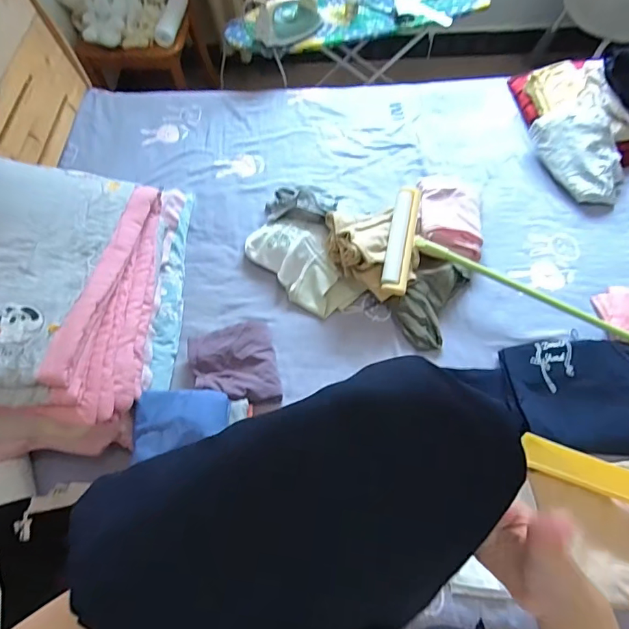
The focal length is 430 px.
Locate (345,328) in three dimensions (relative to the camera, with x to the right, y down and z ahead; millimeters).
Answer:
(78, 35, 1082)

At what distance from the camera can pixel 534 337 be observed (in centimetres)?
102.3

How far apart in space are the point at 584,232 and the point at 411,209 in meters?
0.471

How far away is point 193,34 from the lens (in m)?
1.836

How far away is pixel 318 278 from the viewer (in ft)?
3.539

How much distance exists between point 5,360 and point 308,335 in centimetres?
62.1

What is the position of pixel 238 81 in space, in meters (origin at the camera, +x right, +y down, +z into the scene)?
(-0.353, -1.083, 2.002)

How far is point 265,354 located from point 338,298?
0.748 ft

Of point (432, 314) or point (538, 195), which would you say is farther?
point (538, 195)

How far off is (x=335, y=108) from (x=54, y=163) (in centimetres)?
87.2

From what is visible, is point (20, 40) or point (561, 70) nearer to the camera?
point (20, 40)

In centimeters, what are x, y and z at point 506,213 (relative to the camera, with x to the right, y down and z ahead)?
(51.7, -27.2, 118.0)

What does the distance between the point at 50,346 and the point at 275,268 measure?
21.17 inches

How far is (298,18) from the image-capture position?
1.362 meters

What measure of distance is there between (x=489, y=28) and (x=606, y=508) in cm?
198.1

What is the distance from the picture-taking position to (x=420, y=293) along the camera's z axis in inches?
40.57

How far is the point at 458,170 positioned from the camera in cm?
124.7

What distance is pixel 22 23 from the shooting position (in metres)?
1.151

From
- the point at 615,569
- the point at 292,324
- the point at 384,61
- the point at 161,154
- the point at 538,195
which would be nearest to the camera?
the point at 615,569

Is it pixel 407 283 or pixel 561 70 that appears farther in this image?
pixel 561 70

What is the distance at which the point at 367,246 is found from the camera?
39.55 inches

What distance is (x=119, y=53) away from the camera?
5.358 ft

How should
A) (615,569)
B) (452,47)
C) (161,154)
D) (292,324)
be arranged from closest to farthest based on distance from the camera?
(615,569)
(292,324)
(161,154)
(452,47)
